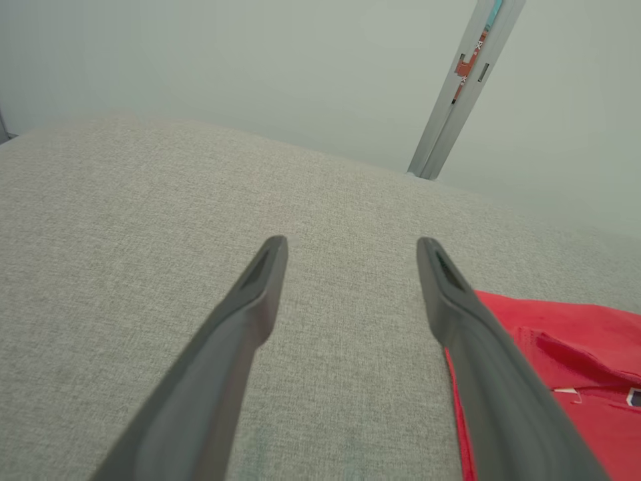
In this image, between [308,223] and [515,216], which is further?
[515,216]

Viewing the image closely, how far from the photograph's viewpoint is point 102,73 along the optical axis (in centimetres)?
69.0

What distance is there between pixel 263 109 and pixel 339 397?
0.646m

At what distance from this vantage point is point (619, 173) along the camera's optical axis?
0.682m

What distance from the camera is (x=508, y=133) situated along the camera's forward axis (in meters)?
0.663

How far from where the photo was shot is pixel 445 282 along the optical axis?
0.274 feet

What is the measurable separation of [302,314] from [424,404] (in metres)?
0.093

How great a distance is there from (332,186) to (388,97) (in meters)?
0.397

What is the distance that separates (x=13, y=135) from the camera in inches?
31.81

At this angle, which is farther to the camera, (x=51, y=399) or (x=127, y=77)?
(x=127, y=77)

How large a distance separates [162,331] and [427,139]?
0.660 metres

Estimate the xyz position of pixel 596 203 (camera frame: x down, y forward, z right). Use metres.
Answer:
(-0.090, 0.734, 0.677)

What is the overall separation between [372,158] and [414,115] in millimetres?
131

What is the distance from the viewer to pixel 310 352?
204 mm

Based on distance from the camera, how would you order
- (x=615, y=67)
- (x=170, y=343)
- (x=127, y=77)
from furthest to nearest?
(x=127, y=77) > (x=615, y=67) > (x=170, y=343)

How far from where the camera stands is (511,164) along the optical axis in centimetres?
70.5

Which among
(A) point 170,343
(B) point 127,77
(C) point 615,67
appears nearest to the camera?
(A) point 170,343

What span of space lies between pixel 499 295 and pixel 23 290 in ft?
1.112

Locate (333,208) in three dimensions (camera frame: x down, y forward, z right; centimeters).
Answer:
(-3.2, 32.2, 1.4)

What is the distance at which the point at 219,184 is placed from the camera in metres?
0.316

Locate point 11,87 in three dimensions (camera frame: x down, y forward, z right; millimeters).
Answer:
(-348, 731, -705)

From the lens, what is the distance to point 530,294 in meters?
0.283

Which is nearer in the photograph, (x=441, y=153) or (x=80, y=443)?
(x=80, y=443)
